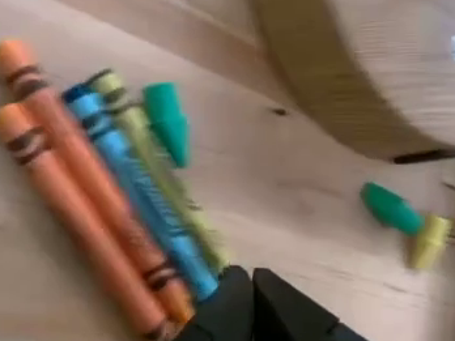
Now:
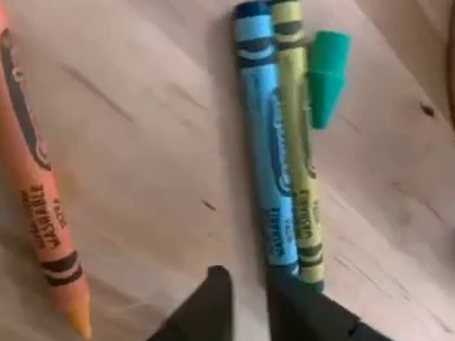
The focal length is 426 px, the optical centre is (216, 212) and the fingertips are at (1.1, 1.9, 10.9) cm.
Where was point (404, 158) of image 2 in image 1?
[279, 158]
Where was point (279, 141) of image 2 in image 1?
[148, 192]
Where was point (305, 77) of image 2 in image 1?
[149, 130]
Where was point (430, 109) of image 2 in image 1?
[280, 109]
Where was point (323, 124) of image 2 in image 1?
[184, 162]
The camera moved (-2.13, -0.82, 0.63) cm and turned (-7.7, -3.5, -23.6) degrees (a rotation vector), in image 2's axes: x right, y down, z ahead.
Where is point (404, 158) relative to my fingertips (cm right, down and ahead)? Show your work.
Same point in image 1: (279, 158)
Lens distortion: small
With the camera's turn undone = (279, 158) rotated by (7.7, 3.5, 23.6) degrees = (336, 136)
Disparity in x = 336 - 404 = -68 px
Pixels from centre = 336 - 216 = 120 px
Depth = (focal length * move right - pixels from centre * move ahead) / disparity = (426 * (-2.13) - 120 * 0.63) / (-68) = (-907.38 - 75.6) / (-68) = -982.98 / (-68) = 14.5 cm
Right of the camera = (x - centre x) * depth / focal length = (404 - 216) * 14.5 / 426 = 6.4 cm
Down from the camera = (y - centre y) * depth / focal length = (158 - 212) * 14.5 / 426 = -1.8 cm
Offset = (right, down, depth) - fingertips = (6.4, -1.8, 14.5) - (1.1, 1.9, 10.9) = (5.3, -3.7, 3.6) cm
Is that point where the fingertips would close? no
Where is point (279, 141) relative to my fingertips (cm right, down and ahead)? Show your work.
Same point in image 1: (148, 192)
Lens distortion: small
With the camera's turn undone = (148, 192) rotated by (7.7, 3.5, 23.6) degrees = (198, 115)
Disparity in x = 198 - 279 = -81 px
Pixels from centre = 198 - 216 = -18 px
Depth = (focal length * move right - pixels from centre * move ahead) / disparity = (426 * (-2.13) - (-18) * 0.63) / (-81) = (-907.38 - (-11.34)) / (-81) = -896.04 / (-81) = 11.1 cm
Right of the camera = (x - centre x) * depth / focal length = (279 - 216) * 11.1 / 426 = 1.6 cm
Down from the camera = (y - centre y) * depth / focal length = (141 - 212) * 11.1 / 426 = -1.9 cm
Offset = (right, down, depth) - fingertips = (1.6, -1.9, 11.1) - (1.1, 1.9, 10.9) = (0.5, -3.8, 0.2) cm
Is that point where the fingertips would close? no
